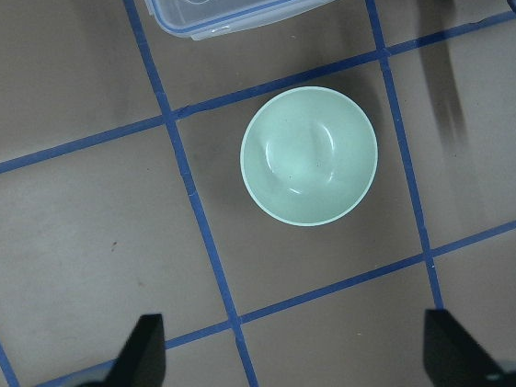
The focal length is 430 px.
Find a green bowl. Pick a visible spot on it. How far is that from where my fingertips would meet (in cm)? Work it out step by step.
Where the fingertips would meet: pixel (290, 320), depth ≈ 16.0 cm
Green bowl: pixel (309, 148), depth ≈ 45.8 cm
Forward = object depth - fingertip depth = 45.8 - 16.0 = 29.8 cm
Right of the fingertips ≈ 4.2 cm
Down from the fingertips ≈ -7.7 cm
Total distance = √(forward² + right² + down²) = √(29.8² + 4.2² + (-7.7)²) = 31.1 cm
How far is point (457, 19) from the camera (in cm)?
46.9
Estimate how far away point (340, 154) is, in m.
0.453
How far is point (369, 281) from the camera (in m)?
0.498
